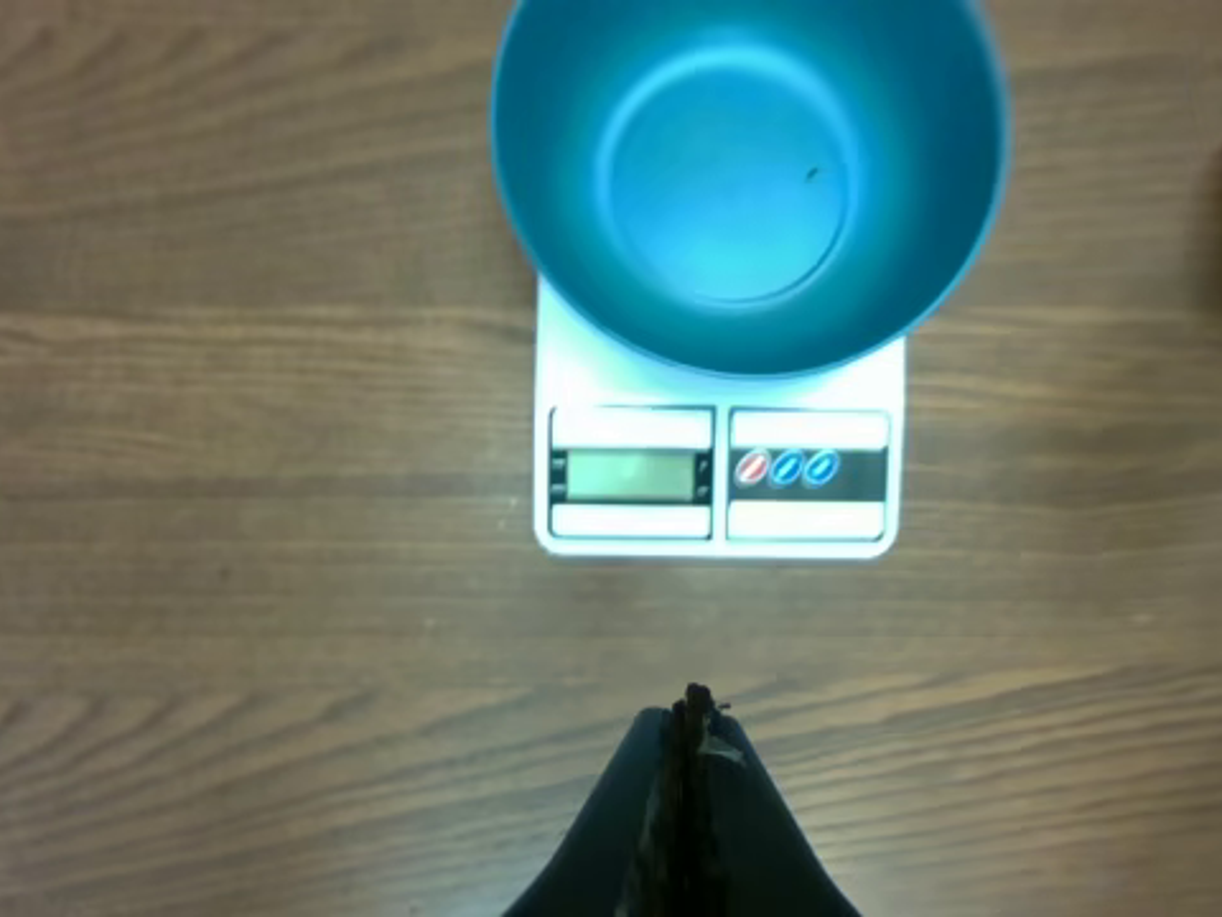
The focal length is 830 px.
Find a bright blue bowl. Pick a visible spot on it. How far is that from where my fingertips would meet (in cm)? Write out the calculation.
Where the fingertips would meet: at (689, 752), depth: about 9.5 cm
Bright blue bowl: at (754, 143), depth: about 33.2 cm
Forward = object depth - fingertip depth = 33.2 - 9.5 = 23.7 cm
Right of the fingertips: about 2.4 cm
Down from the fingertips: about -16.1 cm
Total distance = sqrt(forward^2 + right^2 + down^2) = sqrt(23.7^2 + 2.4^2 + (-16.1)^2) = 28.8 cm
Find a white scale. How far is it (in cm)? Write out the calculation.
Pixel: (698, 467)
Edge pixels: (535, 419), (901, 429)
Apparent span = sqrt((901 - 535)^2 + (429 - 419)^2) = 366 px
True span: about 15.3 cm
Depth = focal length * true span / apparent span = 830 * 15.3 / 366 = 34.7 cm
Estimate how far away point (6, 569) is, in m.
0.34
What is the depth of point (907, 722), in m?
0.37
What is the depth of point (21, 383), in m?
0.34
